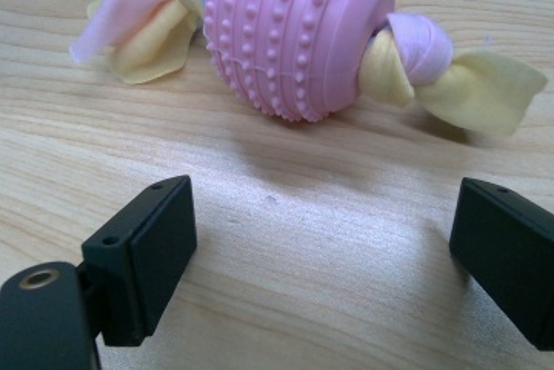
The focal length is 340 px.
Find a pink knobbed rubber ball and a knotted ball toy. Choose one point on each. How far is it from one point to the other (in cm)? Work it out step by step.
Pink knobbed rubber ball: pixel (287, 43), depth ≈ 8.6 cm
Knotted ball toy: pixel (305, 53), depth ≈ 8.6 cm
Gap in the image plane ≈ 0.5 cm
Depth gap = 8.6 - 8.6 = 0.0 cm
Straight-line distance = √(gap in the image plane² + depth gap²) = √(0.5² + 0.0²) = 0.5 cm
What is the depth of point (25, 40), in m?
0.144
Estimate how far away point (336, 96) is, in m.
0.098
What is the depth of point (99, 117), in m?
0.124
